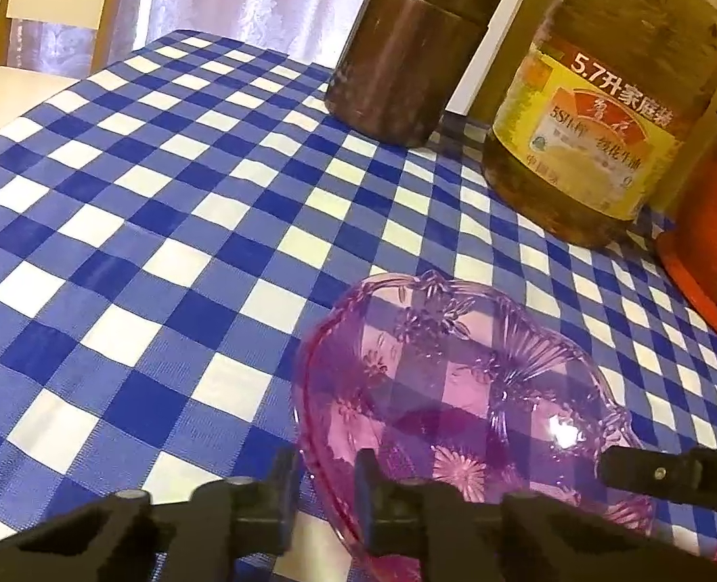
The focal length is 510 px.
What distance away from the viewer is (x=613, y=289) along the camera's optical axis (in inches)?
16.10

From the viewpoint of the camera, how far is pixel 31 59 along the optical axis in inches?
51.50

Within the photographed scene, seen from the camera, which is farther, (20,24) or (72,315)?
(20,24)

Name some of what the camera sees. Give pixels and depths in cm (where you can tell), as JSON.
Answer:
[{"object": "big oil bottle", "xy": [614, 91], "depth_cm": 34.4}, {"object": "brown canister", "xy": [414, 36], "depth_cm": 39.9}, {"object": "blue checked tablecloth", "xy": [86, 260], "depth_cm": 22.6}, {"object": "clear pink patterned bowl", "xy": [451, 395]}]

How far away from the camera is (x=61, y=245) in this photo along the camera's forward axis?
22.7 centimetres

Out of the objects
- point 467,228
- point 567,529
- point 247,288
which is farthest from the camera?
point 467,228

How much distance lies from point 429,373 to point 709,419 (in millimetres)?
267

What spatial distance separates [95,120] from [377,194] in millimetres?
218

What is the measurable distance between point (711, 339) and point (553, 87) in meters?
0.30

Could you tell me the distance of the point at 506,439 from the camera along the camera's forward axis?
0.797 ft

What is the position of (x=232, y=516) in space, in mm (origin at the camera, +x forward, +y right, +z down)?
(84, -23, 41)

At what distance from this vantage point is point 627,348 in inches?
13.84

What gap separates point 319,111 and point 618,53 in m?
0.27

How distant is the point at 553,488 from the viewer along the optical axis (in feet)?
0.75

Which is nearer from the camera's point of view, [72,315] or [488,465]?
[72,315]

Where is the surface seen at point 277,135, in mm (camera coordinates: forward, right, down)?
(388, -63, -125)

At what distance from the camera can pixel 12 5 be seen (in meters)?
0.95

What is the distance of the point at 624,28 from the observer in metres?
0.32
